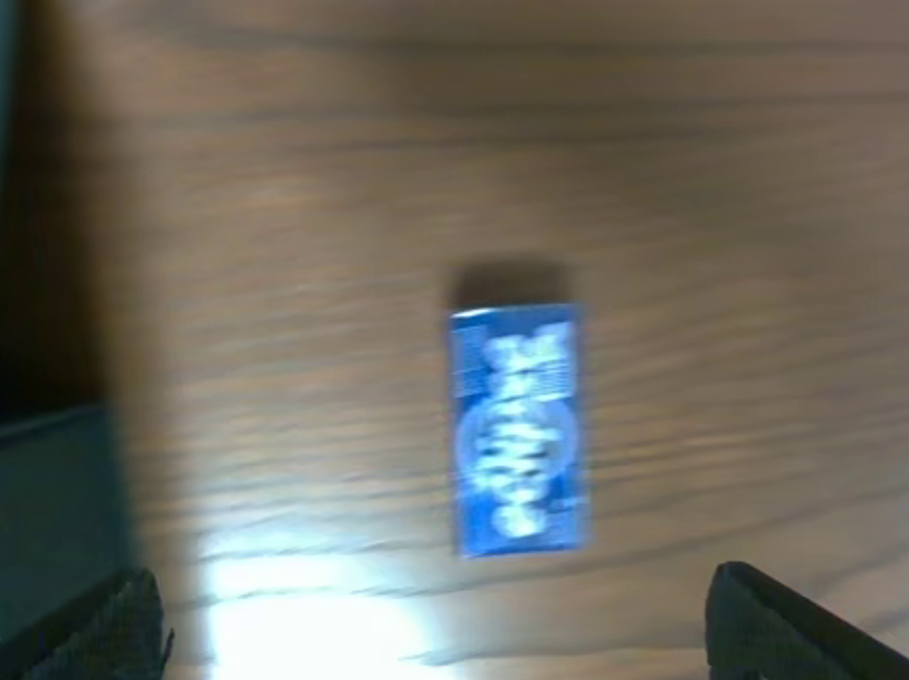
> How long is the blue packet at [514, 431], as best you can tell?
7.7 cm
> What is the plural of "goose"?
Geese
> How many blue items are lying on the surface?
There is one blue item on the surface.
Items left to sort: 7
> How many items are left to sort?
7 items
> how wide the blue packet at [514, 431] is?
3.9 cm
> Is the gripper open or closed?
The gripper is open.
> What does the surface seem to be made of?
Brown wood
